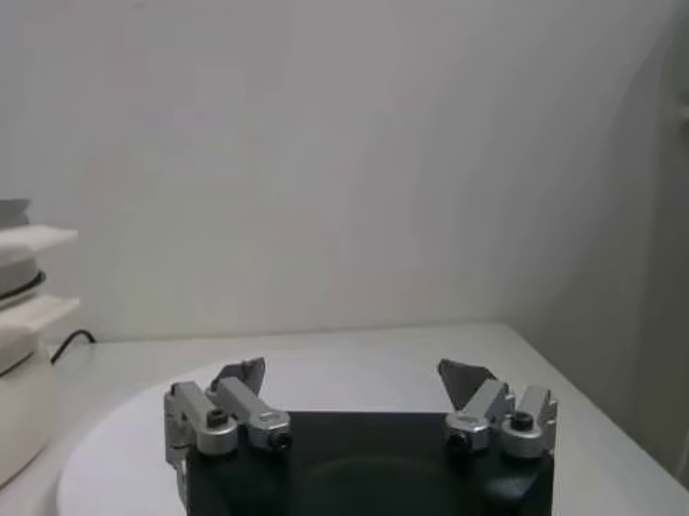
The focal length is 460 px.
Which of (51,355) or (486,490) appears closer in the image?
(486,490)

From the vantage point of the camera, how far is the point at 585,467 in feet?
1.11

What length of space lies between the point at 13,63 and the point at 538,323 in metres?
0.80

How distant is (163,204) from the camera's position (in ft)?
2.06

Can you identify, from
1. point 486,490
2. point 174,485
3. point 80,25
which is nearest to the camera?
point 486,490

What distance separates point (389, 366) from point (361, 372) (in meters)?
0.03

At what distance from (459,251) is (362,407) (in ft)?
0.95

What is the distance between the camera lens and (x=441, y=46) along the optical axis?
23.14 inches

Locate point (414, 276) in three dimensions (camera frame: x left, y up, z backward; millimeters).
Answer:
(-98, -27, -648)

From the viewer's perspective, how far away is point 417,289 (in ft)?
2.14

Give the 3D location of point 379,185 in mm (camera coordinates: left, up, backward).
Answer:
(-47, 97, -622)

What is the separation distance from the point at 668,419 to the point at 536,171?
1.432 ft

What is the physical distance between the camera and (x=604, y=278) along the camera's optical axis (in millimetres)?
653

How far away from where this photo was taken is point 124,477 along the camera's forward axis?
326 mm

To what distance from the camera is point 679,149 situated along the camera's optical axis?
2.034 ft

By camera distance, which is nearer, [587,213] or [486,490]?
[486,490]

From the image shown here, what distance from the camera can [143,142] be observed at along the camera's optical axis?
0.61m

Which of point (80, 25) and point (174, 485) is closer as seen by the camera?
point (174, 485)

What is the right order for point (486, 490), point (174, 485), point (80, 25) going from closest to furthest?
point (486, 490)
point (174, 485)
point (80, 25)

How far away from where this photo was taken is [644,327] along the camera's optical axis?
26.32 inches

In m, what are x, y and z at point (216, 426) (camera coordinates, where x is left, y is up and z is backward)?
(0.039, -0.052, -0.140)

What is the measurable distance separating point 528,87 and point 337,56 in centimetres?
25.0

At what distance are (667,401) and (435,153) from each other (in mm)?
513
